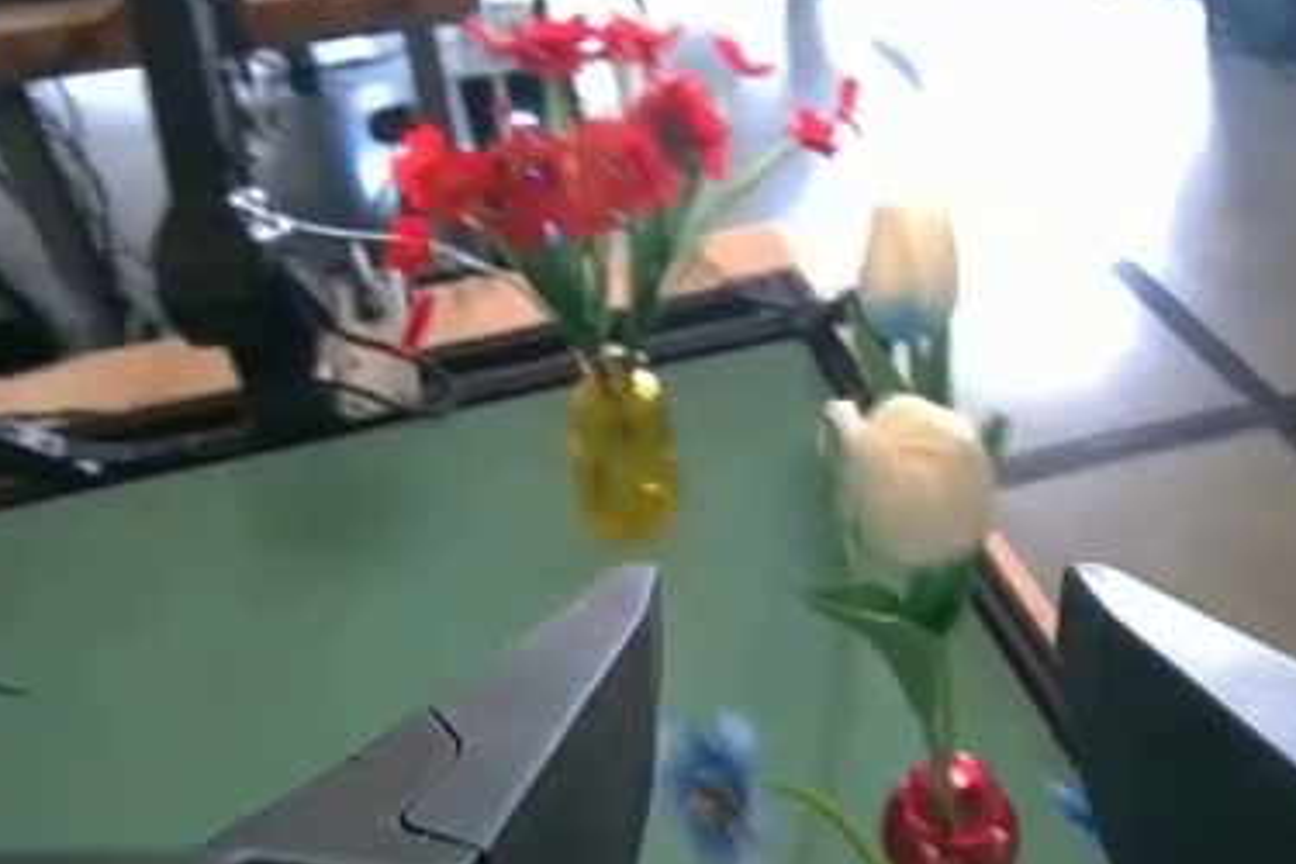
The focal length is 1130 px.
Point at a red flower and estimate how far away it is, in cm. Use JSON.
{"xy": [699, 133], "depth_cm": 56.7}
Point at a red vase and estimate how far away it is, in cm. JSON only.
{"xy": [945, 851], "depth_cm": 39.2}
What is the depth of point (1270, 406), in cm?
210.9
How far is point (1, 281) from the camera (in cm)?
33.4
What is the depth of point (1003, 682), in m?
0.591
